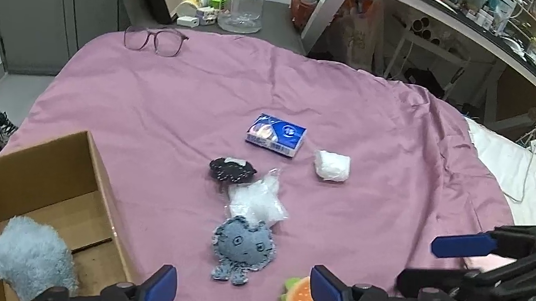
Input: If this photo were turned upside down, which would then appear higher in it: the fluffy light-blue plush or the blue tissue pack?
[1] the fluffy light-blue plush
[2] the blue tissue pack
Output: [1] the fluffy light-blue plush
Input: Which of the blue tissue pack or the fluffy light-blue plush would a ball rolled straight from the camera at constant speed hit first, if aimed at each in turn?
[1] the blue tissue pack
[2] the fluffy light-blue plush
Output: [2] the fluffy light-blue plush
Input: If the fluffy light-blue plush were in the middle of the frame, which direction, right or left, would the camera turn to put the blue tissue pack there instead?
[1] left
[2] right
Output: [2] right
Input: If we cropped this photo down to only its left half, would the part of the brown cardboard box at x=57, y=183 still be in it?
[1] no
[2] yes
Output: [2] yes
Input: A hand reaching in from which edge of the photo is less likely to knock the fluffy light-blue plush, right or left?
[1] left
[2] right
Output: [2] right
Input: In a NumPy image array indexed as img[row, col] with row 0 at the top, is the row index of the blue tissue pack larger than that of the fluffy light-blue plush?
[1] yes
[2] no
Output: [2] no
